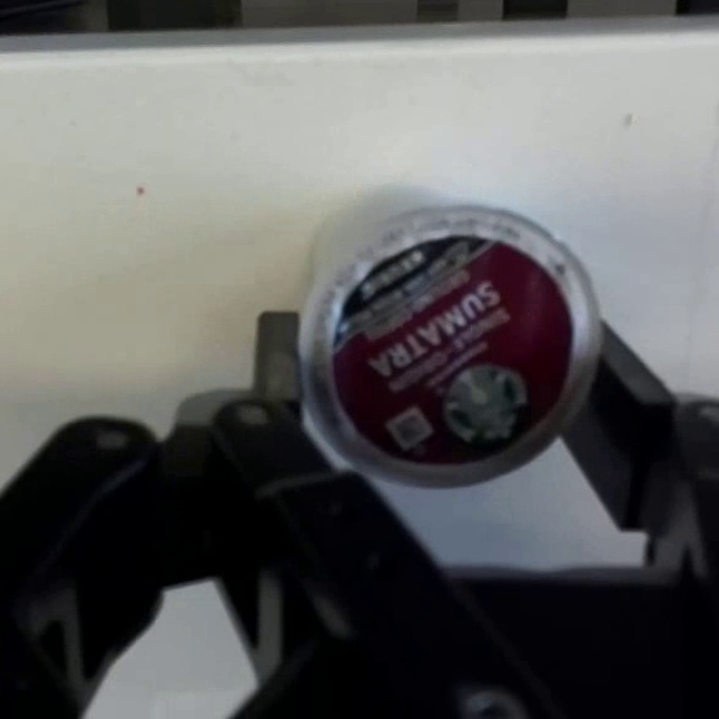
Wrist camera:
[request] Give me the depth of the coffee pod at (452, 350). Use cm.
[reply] approx. 15 centimeters
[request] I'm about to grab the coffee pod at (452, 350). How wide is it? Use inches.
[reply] approx. 2 inches
